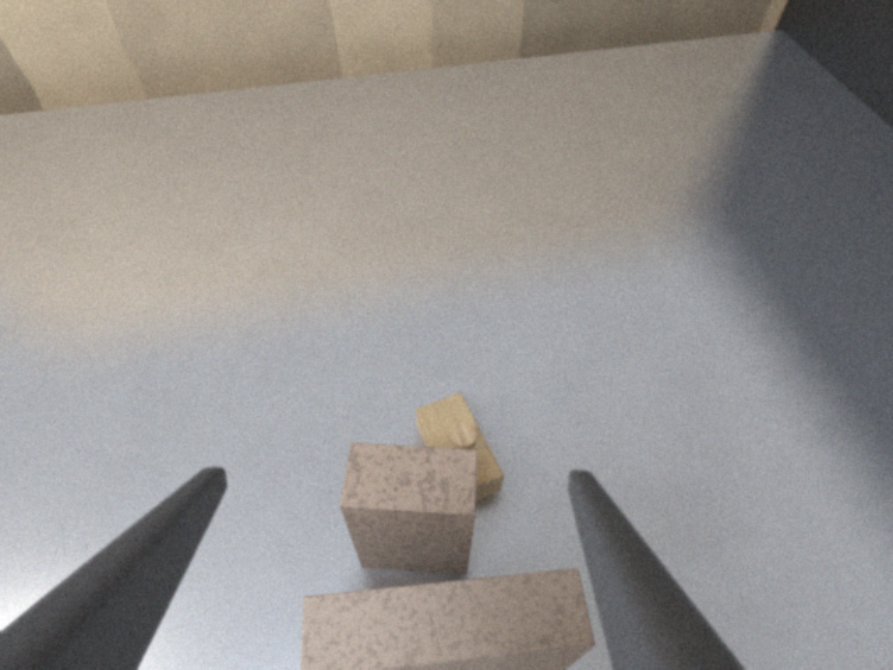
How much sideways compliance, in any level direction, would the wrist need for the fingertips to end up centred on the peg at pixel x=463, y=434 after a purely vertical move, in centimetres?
12.6 centimetres
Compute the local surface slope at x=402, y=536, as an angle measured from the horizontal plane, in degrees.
90 degrees
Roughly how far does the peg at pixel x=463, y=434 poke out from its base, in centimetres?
0.9 centimetres
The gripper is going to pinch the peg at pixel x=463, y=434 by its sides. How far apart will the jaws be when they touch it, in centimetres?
1.6 centimetres
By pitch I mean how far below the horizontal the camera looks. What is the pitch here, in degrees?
53 degrees
